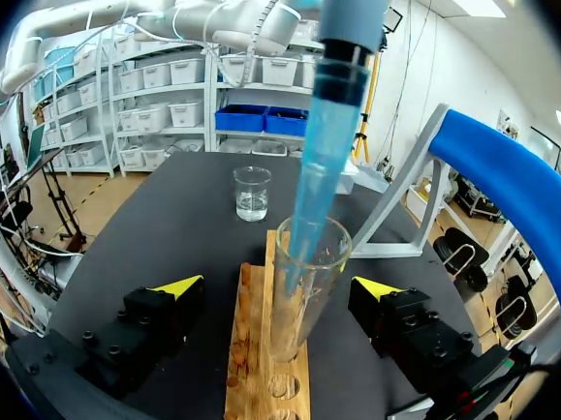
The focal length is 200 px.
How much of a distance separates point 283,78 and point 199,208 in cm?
140.3

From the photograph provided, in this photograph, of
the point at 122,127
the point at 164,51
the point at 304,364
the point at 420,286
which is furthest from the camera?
the point at 122,127

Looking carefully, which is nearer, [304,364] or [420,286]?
[304,364]

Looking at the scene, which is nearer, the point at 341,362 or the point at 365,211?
the point at 341,362

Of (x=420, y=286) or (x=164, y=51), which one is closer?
(x=420, y=286)

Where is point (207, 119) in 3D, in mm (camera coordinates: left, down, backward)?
(634, -789, -1582)

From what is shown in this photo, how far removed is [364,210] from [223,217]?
0.31 m

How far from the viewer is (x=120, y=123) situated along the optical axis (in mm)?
1631

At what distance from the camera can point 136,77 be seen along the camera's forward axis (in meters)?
1.29

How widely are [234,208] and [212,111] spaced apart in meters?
1.50

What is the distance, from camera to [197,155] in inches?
23.50

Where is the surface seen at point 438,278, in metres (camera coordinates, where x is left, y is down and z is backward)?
(-0.298, 0.130, -0.284)

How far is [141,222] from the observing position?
33.1cm

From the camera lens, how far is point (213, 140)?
1.70 metres

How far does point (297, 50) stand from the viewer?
59.19 inches

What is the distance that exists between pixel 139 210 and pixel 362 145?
235.1 cm

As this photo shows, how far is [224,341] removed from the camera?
19.5 cm

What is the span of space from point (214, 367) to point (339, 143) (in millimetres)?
238

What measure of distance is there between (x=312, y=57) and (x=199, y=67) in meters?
0.97

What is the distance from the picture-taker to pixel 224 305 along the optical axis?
23.4 centimetres

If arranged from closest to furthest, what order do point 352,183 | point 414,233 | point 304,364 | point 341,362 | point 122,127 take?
point 304,364
point 341,362
point 414,233
point 352,183
point 122,127

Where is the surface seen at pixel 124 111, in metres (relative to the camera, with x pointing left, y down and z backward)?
(1.580, -0.992, -1.439)

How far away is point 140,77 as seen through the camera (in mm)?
1334
